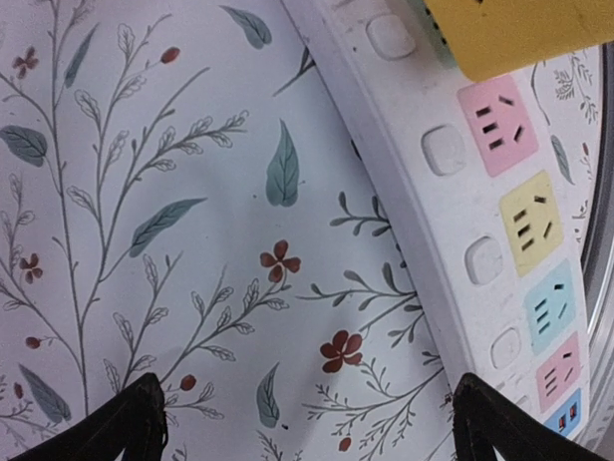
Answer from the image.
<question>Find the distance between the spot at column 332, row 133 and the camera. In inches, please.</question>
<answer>approx. 5.0 inches</answer>
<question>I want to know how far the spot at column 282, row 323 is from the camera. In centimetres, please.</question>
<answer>approx. 12.8 centimetres</answer>
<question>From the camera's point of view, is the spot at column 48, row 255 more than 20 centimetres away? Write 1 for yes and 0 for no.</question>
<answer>0</answer>
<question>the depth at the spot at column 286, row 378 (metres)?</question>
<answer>approx. 0.130 metres</answer>
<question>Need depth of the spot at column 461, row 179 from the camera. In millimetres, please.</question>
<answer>approx. 106 millimetres</answer>
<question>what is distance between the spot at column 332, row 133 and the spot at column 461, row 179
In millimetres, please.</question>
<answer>approx. 51 millimetres</answer>
